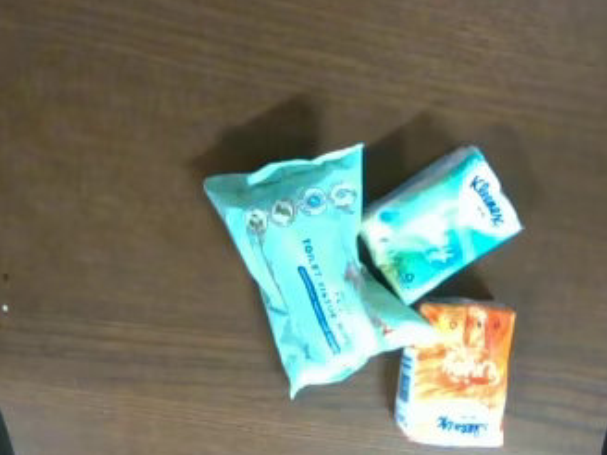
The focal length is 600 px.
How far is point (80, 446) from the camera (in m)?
0.319
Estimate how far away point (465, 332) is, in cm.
30.8
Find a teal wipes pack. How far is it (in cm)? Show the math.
Pixel: (287, 206)
Edge pixels: (282, 164), (360, 367)
Size in pixels = sqrt((360 - 282)^2 + (367 - 164)^2) = 217 px
True size: about 10.9 cm
Depth = focal length * true size / size in pixels = 600 * 10.9 / 217 = 30.1 cm
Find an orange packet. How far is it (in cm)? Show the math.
Pixel: (452, 389)
Edge pixels: (447, 444), (461, 302)
Size in pixels = sqrt((461 - 447)^2 + (444 - 302)^2) = 143 px
True size: about 7.7 cm
Depth = focal length * true size / size in pixels = 600 * 7.7 / 143 = 32.3 cm
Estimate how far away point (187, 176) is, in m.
0.320
